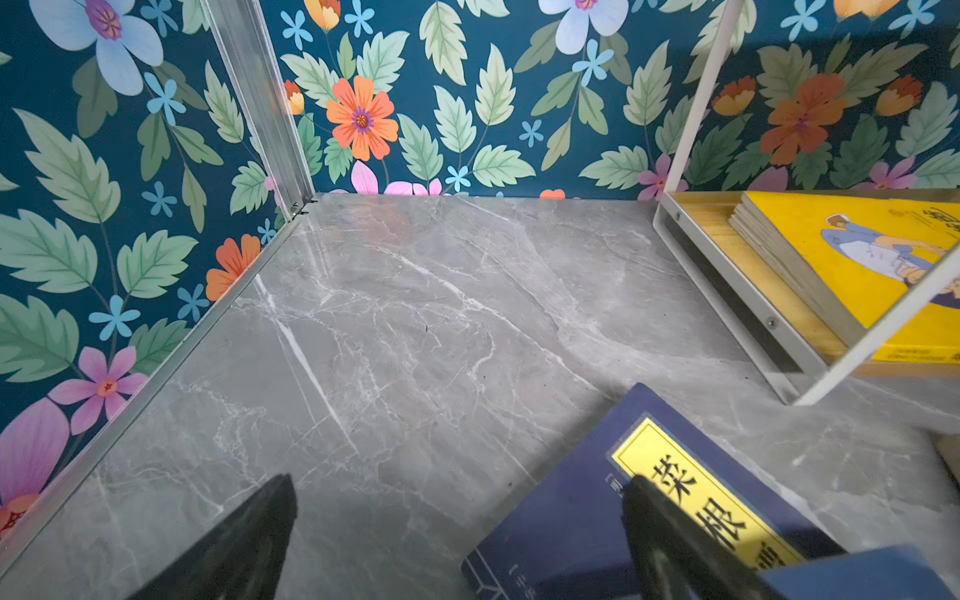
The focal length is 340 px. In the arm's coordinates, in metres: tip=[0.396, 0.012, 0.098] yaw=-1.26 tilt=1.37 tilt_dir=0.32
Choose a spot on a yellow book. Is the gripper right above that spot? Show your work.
Yellow book: at (848, 251)
Where the gripper would land: (462, 583)
Gap right in the picture ≈ 0.258 m
Gap up in the picture ≈ 0.148 m
Picture right, in the arm's axes = (cos(yaw), sin(yaw)) = (cos(-1.26), sin(-1.26)) = (0.306, -0.952)
Picture up, in the arm's axes = (-sin(yaw), cos(yaw)) = (0.952, 0.306)
Move = gap right × picture right + gap up × picture up = 0.258 × (0.306, -0.952) + 0.148 × (0.952, 0.306) = (0.220, -0.200) m
Goal = tip + move = (0.396, 0.012) + (0.220, -0.200) = (0.616, -0.188) m
Distance to move = √(0.220² + (-0.200)²) = 0.297 m
Lined up (within 0.02 m)? 0.297 ≥ 0.02, so no
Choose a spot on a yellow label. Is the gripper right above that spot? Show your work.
Yellow label: at (651, 457)
Where the gripper would land: (462, 583)
Gap right in the picture ≈ 0.094 m
Gap up in the picture ≈ 0.042 m
Picture right, in the arm's axes = (cos(yaw), sin(yaw)) = (cos(-1.26), sin(-1.26)) = (0.306, -0.952)
Picture up, in the arm's axes = (-sin(yaw), cos(yaw)) = (0.952, 0.306)
Move = gap right × picture right + gap up × picture up = 0.094 × (0.306, -0.952) + 0.042 × (0.952, 0.306) = (0.069, -0.077) m
Goal = tip + move = (0.396, 0.012) + (0.069, -0.077) = (0.465, -0.065) m
Distance to move = √(0.069² + (-0.077)²) = 0.103 m
Lined up (within 0.02 m)? 0.103 ≥ 0.02, so no
